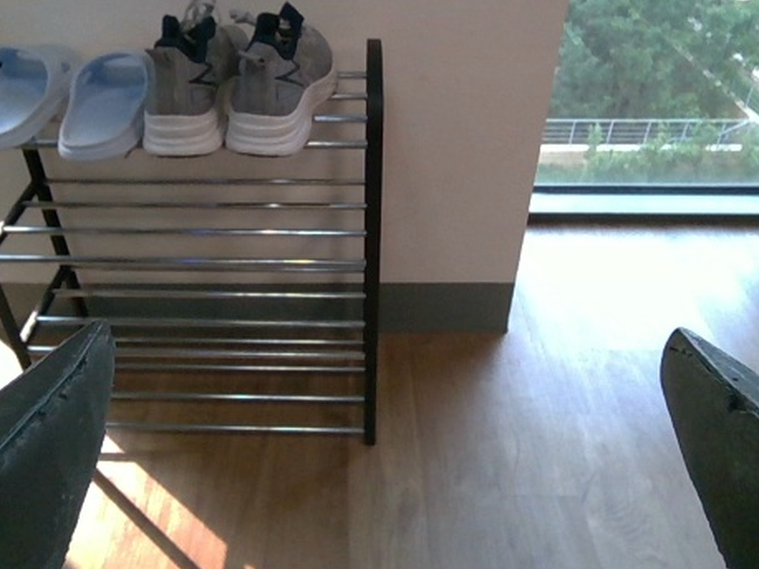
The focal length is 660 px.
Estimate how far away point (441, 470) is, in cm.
94.0
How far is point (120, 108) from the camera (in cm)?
68.2
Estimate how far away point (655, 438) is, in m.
0.985
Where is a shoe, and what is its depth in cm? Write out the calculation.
Pixel: (289, 77)
Opposite edges: (264, 155), (303, 16)
Size in the image = √((303 - 264)² + (155 - 16)²) = 144 px
Actual size ≈ 14.8 cm
Distance = focal length × actual size / size in the image = 660 × 14.8 / 144 = 67.8 cm
